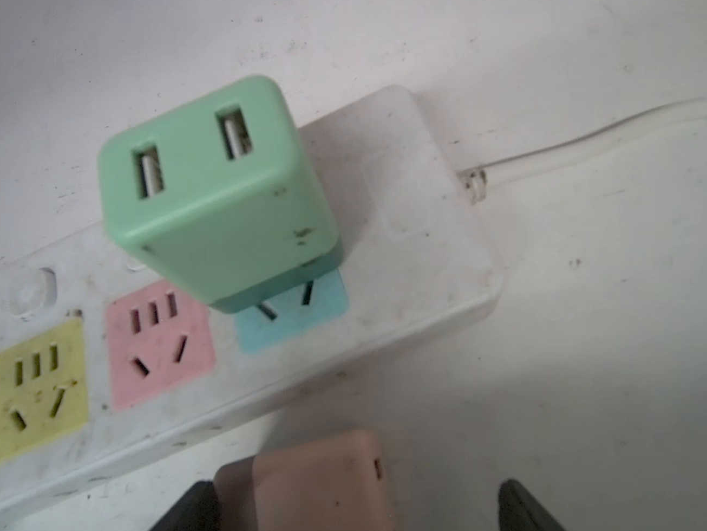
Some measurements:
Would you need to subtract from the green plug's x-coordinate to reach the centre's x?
no
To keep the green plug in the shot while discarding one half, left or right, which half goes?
right
